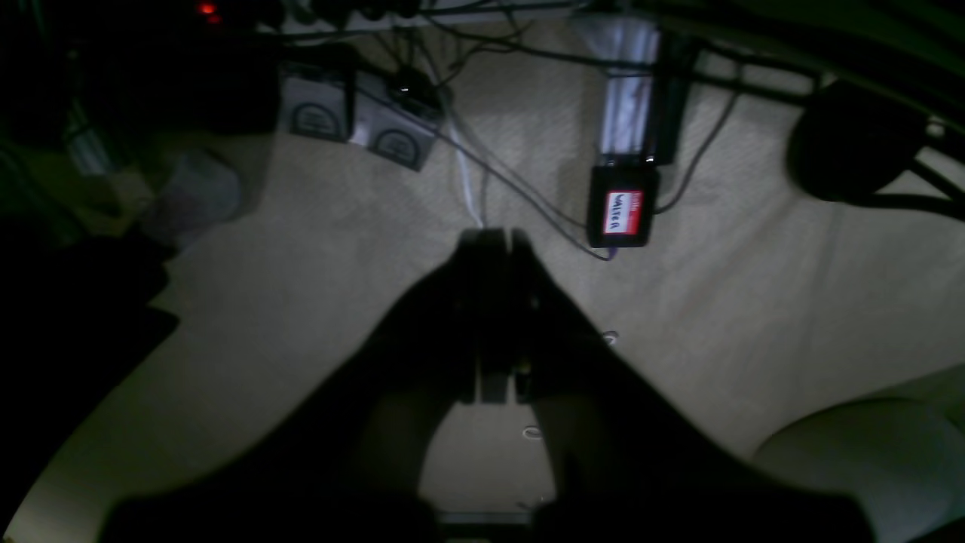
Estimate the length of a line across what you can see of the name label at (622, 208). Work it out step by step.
Real span: about 6.4 cm
Opposite edges: (620, 233), (625, 191)
Span in pixels = sqrt((625 - 620)^2 + (233 - 191)^2) = 42 px
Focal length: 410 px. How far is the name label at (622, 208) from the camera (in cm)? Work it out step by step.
Distance = focal length * real span / span in pixels = 410 * 6.4 / 42 = 62.5 cm
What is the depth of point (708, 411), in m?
0.995
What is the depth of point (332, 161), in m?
0.651
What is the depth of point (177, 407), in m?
1.063
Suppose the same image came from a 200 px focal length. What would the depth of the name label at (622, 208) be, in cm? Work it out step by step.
Distance = focal length * real span / span in pixels = 200 * 6.4 / 42 = 30.5 cm
